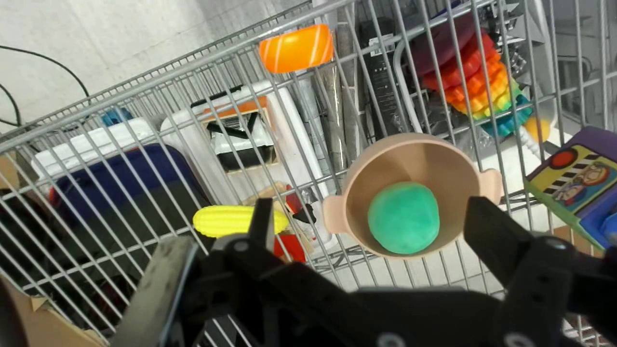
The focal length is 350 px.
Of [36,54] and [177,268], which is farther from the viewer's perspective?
[36,54]

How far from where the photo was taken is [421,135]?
309mm

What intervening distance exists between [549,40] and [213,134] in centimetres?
71.5

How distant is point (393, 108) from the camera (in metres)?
0.849

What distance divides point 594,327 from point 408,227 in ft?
0.673

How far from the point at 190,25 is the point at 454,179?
908mm

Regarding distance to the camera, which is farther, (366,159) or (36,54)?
(36,54)

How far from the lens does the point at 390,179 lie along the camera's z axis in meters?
0.339

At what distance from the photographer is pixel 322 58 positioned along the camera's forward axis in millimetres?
297

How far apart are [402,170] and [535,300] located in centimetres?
25.1

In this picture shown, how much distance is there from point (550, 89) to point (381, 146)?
0.685 m

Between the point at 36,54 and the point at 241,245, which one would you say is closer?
the point at 241,245

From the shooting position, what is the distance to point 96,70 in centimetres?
103.6

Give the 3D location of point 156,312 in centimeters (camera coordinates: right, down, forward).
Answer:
(-3.7, 3.3, 8.5)

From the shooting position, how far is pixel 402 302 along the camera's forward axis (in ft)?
0.309

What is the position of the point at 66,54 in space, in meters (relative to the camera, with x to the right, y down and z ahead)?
(-0.699, -0.346, 1.017)

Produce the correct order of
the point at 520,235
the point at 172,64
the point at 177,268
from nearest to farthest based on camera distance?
the point at 177,268
the point at 520,235
the point at 172,64

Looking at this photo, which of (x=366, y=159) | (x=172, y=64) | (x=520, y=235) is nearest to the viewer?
(x=520, y=235)

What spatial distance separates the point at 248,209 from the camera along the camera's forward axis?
1.137 ft

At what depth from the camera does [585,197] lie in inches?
11.63

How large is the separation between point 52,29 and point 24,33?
0.079 metres

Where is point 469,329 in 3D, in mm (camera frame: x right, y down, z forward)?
(38, 37, 85)

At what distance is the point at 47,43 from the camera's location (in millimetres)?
1003
